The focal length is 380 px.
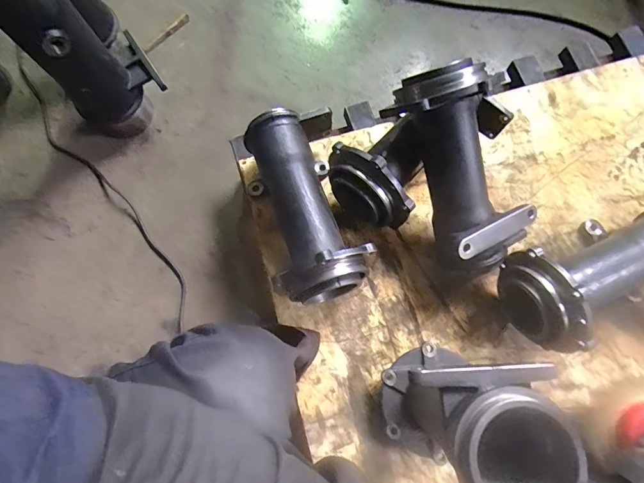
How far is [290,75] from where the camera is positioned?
0.875 meters

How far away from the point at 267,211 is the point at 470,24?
26.76 inches

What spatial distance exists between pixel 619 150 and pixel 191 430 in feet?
2.713

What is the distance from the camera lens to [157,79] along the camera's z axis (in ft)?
2.587

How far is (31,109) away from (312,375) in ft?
2.594

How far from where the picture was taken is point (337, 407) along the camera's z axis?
0.609 metres

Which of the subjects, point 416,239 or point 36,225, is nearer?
point 416,239

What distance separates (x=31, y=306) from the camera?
0.761 metres

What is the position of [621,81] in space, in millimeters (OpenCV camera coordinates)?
(565, -301, 708)

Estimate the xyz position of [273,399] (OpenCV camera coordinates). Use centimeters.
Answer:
(-4.0, 13.0, 31.0)

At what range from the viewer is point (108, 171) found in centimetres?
81.3

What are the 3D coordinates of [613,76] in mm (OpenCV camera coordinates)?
(550, -311, 709)

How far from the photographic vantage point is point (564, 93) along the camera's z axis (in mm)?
711

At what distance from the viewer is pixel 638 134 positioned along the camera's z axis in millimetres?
695

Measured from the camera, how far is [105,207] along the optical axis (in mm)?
815

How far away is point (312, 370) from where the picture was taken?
24.44 inches

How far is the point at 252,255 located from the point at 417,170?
0.392m

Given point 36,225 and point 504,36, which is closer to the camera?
point 36,225

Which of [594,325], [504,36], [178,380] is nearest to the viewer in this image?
[178,380]

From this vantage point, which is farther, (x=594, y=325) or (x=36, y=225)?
(x=36, y=225)

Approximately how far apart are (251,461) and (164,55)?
2.931 ft

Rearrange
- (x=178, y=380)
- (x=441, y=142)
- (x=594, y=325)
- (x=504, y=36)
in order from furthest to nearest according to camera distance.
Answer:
(x=504, y=36), (x=594, y=325), (x=441, y=142), (x=178, y=380)

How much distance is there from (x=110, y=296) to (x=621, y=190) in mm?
1002
